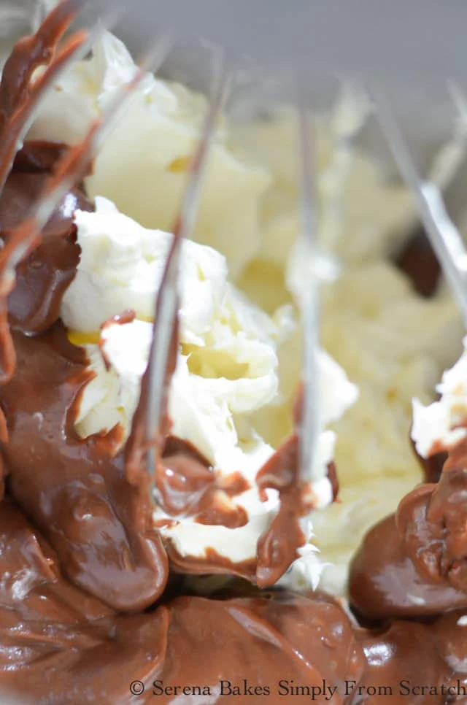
Q1. Is the whipped cream cheese @ <198, 376> further away from the camera than the whisk wire @ <171, 266>?
A1. Yes.

Q2. please estimate depth for the spot at <209, 430>
Reply in plain English.
A2. Looks like 0.188 metres.

Q3. I'd like the distance from the camera to the spot at <241, 389>. Reply in plain English.
A3. I'd estimate 0.197 metres.

Q4. From where this photo was taken, how far away is the spot at <162, 128>? Reply in plain English.
A4. Close to 0.212 metres.

Q5. Let me know the depth of the spot at <434, 511>. Reply in plain English.
A5. About 0.188 metres from the camera.

Q6. how far the spot at <434, 511> from the whisk wire @ <171, 266>
Reply in plain English.
A6. That's roughly 0.068 metres.

